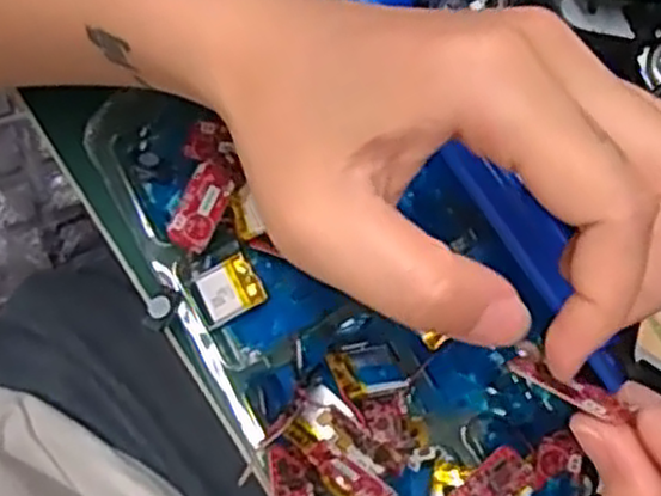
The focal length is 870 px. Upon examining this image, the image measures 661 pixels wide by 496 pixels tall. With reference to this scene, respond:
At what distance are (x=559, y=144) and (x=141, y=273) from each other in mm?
177

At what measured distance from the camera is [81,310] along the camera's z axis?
0.523 meters

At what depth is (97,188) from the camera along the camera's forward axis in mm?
316

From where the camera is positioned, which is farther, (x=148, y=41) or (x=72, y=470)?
(x=72, y=470)

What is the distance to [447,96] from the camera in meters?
0.172

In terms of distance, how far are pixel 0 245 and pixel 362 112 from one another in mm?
766

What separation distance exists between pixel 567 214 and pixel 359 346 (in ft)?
0.430

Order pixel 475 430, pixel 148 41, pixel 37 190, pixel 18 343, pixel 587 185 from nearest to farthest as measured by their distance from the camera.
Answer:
pixel 587 185
pixel 148 41
pixel 475 430
pixel 18 343
pixel 37 190

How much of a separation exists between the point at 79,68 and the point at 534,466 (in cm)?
18.9

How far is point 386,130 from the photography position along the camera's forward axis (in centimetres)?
18.1

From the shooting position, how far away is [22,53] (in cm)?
27.1

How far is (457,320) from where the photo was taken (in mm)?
183

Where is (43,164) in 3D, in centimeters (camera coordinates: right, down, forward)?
(-28.4, -8.4, 89.9)

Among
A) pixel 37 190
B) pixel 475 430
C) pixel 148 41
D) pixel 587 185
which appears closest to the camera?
pixel 587 185

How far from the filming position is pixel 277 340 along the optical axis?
0.991 feet

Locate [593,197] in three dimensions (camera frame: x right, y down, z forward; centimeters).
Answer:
(5.2, -1.0, 16.6)

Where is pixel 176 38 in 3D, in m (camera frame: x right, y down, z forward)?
(-0.039, -0.053, 0.223)

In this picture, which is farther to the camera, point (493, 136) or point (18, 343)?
point (18, 343)

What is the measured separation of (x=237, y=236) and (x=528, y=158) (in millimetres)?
155

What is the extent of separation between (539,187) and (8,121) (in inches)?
32.69

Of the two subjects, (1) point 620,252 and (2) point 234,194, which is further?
(2) point 234,194

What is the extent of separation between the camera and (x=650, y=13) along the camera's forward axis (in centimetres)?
27.4

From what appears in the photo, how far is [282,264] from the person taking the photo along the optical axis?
30.7cm
